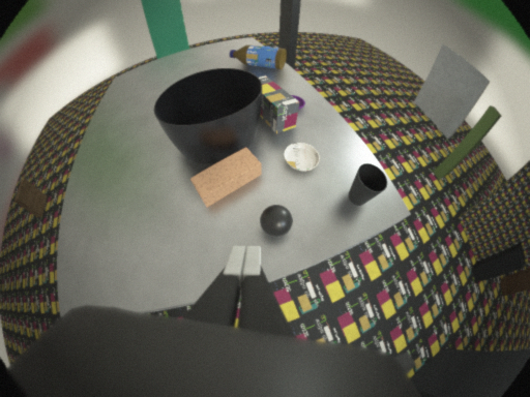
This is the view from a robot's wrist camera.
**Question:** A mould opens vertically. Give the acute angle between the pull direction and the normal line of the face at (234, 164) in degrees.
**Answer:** 0°

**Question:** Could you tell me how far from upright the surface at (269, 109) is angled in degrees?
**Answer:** 1°

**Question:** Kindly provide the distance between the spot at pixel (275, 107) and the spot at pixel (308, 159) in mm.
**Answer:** 108 mm

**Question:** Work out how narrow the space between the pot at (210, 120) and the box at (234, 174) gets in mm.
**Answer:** 11 mm

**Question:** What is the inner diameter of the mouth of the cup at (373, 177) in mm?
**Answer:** 47 mm

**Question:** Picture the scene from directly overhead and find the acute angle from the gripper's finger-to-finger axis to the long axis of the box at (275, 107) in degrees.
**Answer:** 62°

